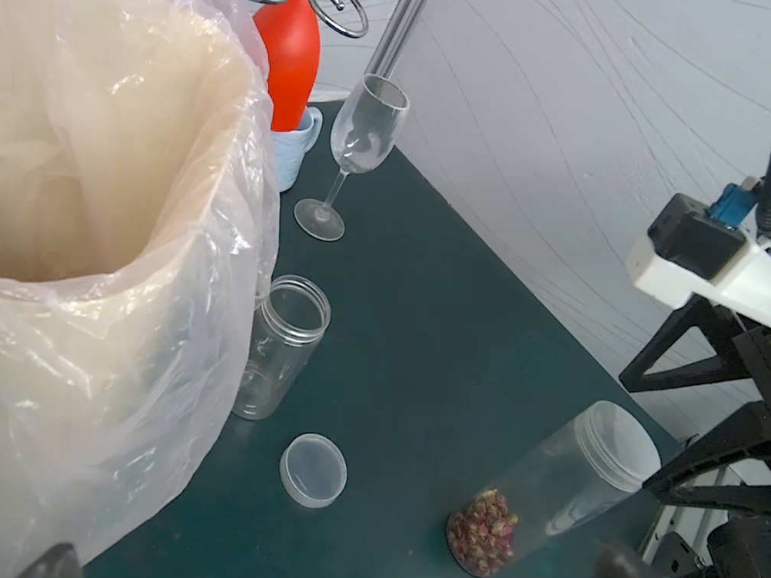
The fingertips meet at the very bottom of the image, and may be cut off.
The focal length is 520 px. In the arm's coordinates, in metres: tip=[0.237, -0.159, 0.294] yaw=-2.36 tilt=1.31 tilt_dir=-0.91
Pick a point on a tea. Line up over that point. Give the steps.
Tea: pixel (483, 531)
Going straight down, the gripper lands: below the picture
Offset right in the picture ≈ 0.238 m
Offset up in the picture ≈ 0.141 m
Picture right, in the arm's axes = (cos(yaw), sin(yaw)) = (cos(-2.36), sin(-2.36)) = (-0.710, -0.704)
Picture up, in the arm's axes = (-sin(yaw), cos(yaw)) = (0.704, -0.710)
Move = offset right · picture right + offset up · picture up = 0.238 · (-0.710, -0.704) + 0.141 · (0.704, -0.710) = (-0.070, -0.268) m
New position = tip + move = (0.237, -0.159) + (-0.070, -0.268) = (0.167, -0.427) m
Length of the move = √((-0.070)² + (-0.268)²) = 0.277 m
Lined up already (within 0.02 m)? 0.277 ≥ 0.02, so no
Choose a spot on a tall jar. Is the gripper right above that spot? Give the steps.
Tall jar: pixel (556, 485)
Going straight down, the gripper lands: below the picture
Offset right in the picture ≈ 0.242 m
Offset up in the picture ≈ 0.140 m
Picture right, in the arm's axes = (cos(yaw), sin(yaw)) = (cos(-2.36), sin(-2.36)) = (-0.710, -0.704)
Picture up, in the arm's axes = (-sin(yaw), cos(yaw)) = (0.704, -0.710)
Move = offset right · picture right + offset up · picture up = 0.242 · (-0.710, -0.704) + 0.140 · (0.704, -0.710) = (-0.073, -0.270) m
New position = tip + move = (0.237, -0.159) + (-0.073, -0.270) = (0.164, -0.429) m
Length of the move = √((-0.073)² + (-0.270)²) = 0.280 m
Lined up (within 0.02 m)? 0.280 ≥ 0.02, so no
